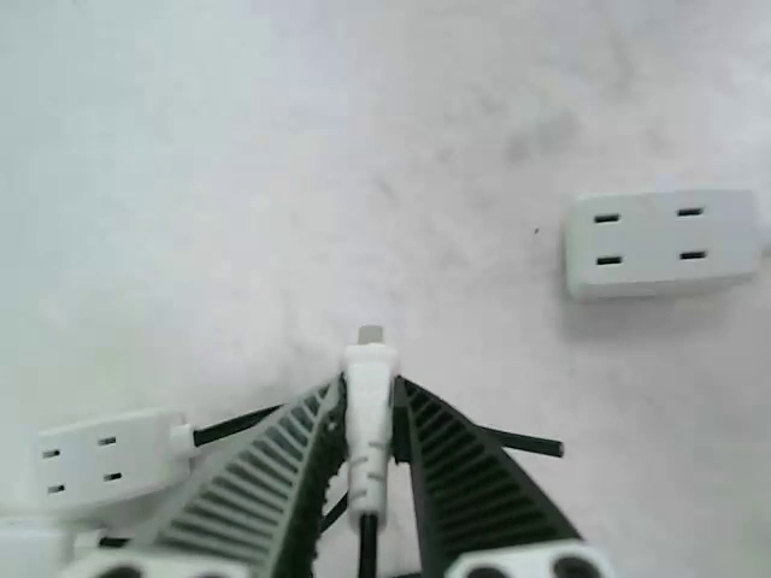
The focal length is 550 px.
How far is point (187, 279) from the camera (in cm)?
18.6
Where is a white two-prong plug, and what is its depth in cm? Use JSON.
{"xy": [368, 359], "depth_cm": 13.5}
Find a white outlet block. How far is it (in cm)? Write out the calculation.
Location: (663, 241)
Endpoints: (658, 192), (664, 295)
Span in pixels = sqrt((664 - 658)^2 + (295 - 192)^2) = 103 px
Real span ≈ 2.9 cm
Distance from the camera = focal length * real span / span in pixels = 550 * 2.9 / 103 = 15.5 cm
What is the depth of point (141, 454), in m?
0.17
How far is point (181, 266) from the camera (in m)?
0.19
